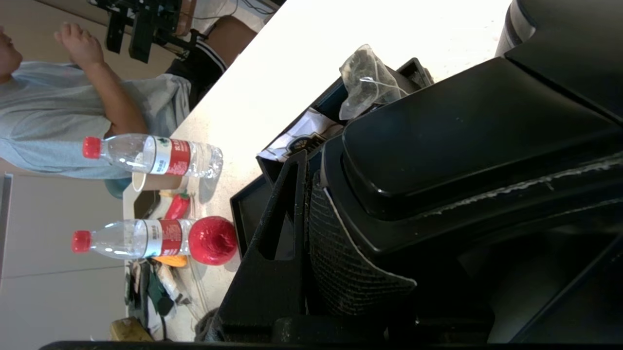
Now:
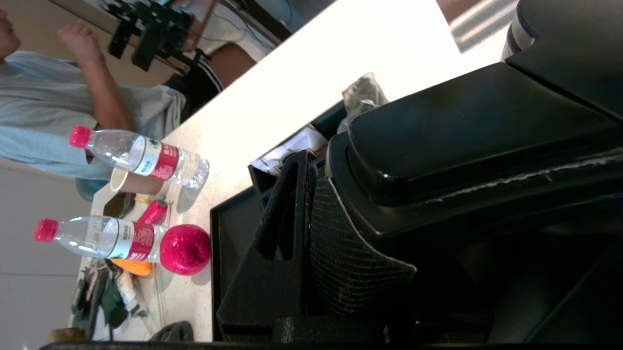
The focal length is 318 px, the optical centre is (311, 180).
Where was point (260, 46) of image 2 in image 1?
[256, 13]
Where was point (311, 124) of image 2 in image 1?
[312, 107]
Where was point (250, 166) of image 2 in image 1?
[258, 157]
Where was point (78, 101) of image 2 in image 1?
[88, 105]
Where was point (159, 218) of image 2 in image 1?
[185, 211]
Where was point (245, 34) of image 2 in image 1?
[238, 3]
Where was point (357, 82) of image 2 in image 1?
[353, 57]
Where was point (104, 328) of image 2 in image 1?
[156, 316]
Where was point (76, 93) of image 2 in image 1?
[84, 97]
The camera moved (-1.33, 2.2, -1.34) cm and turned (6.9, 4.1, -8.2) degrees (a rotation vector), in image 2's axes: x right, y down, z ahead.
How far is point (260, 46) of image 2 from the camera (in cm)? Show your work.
Match in image 1: (256, 13)
Lens distortion: small
With the camera's turn undone = (256, 13) rotated by (-6.9, -4.1, 8.2) degrees = (257, 50)
Shift in y = 50 − 46 = 4 px, too small to triangulate
Depth ≈ 135.7 cm
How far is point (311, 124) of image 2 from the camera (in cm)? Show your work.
Match in image 1: (312, 107)
Lens distortion: small
With the camera's turn undone = (312, 107) rotated by (-6.9, -4.1, 8.2) degrees = (297, 145)
Shift in y = 145 − 124 = 21 px
Pixels from centre = 145 − 180 = -35 px
Depth = (focal length × move down − pixels from centre × move ahead) / shift = (318 × 2.2 − (-35) × (-1.34)) / 21 = (699.6 − 46.9) / 21 = 652.7 / 21 = 31.1 cm
